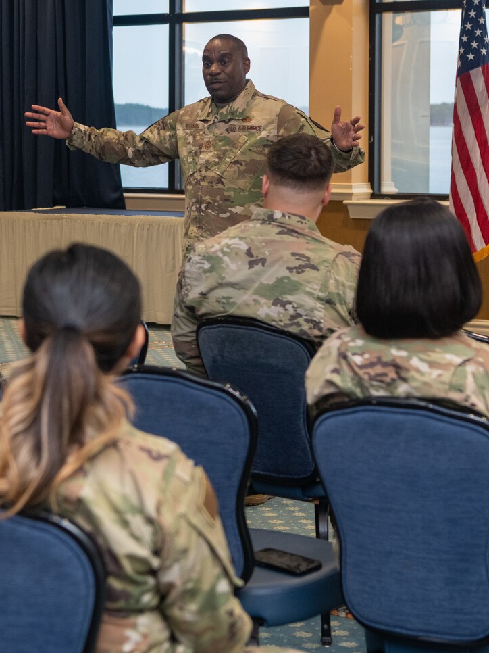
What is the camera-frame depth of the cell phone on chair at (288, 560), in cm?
280.1
